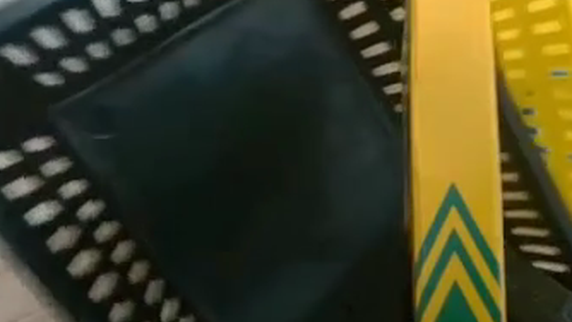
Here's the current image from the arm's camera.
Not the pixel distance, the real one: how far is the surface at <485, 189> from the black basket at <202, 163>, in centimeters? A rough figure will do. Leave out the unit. 12
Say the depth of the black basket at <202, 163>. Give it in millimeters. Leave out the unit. 172
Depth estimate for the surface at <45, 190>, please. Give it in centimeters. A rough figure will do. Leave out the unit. 13
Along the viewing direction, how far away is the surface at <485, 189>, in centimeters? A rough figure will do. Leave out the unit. 6
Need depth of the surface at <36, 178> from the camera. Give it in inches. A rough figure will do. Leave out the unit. 5
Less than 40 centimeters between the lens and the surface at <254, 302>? yes
